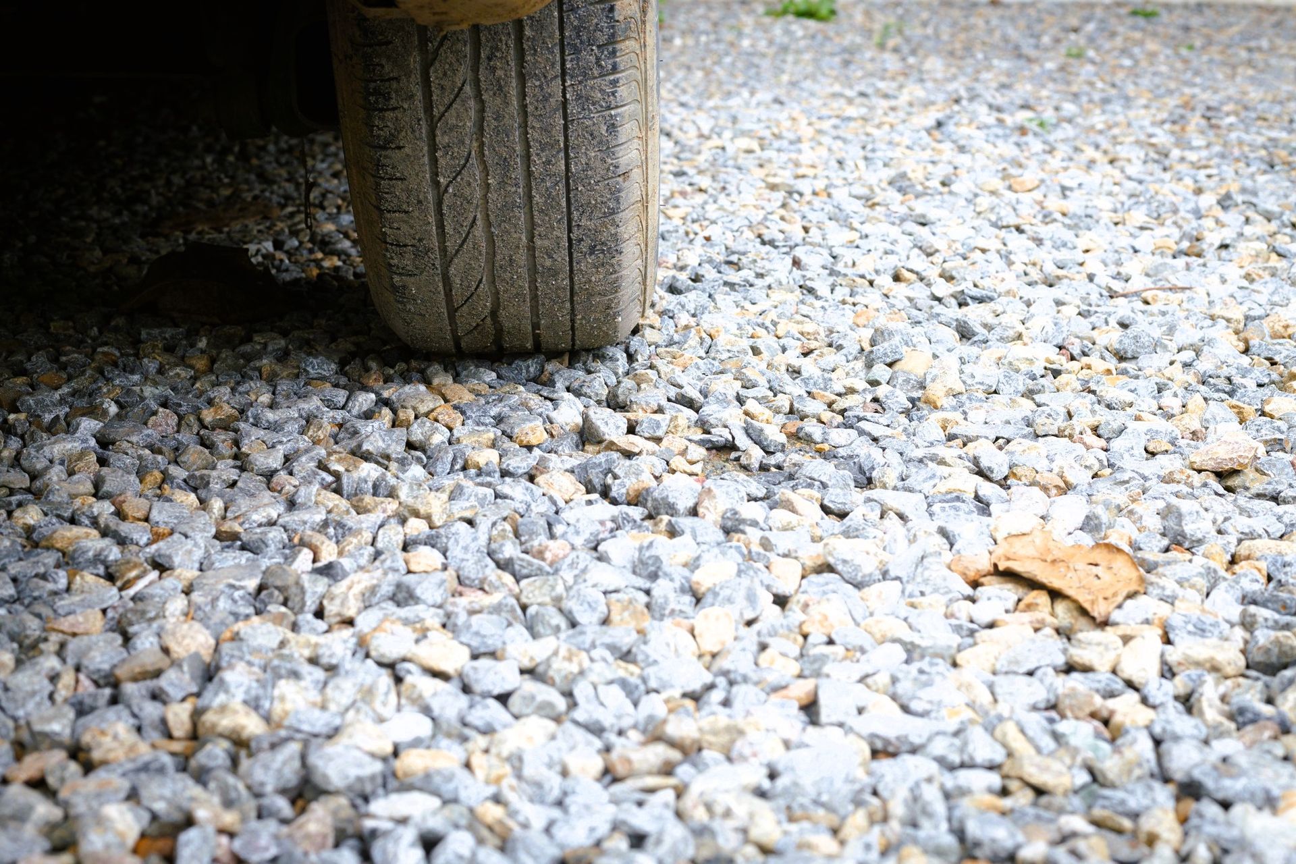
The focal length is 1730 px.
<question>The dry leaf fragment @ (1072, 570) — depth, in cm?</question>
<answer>84.1</answer>
